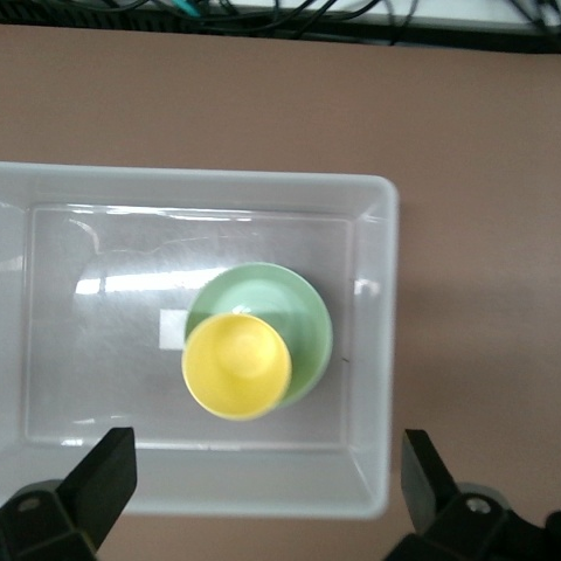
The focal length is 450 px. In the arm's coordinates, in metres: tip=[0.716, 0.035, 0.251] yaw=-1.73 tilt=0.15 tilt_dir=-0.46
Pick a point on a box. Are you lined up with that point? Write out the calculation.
Box: at (42, 357)
Going straight down, the gripper lands at: (274, 379)
Offset right in the picture ≈ -0.209 m
Offset up in the picture ≈ 0.015 m
Picture right, in the arm's axes = (cos(yaw), sin(yaw)) = (cos(-1.73), sin(-1.73)) = (-0.159, -0.987)
Picture up, in the arm's axes = (-sin(yaw), cos(yaw)) = (0.987, -0.159)
Move = offset right · picture right + offset up · picture up = -0.209 · (-0.159, -0.987) + 0.015 · (0.987, -0.159) = (0.048, 0.204) m
New position = tip + move = (0.716, 0.035) + (0.048, 0.204) = (0.764, 0.239) m
Length of the move = √(0.048² + 0.204²) = 0.210 m
Lined up (within 0.02 m)? 0.210 ≥ 0.02, so no
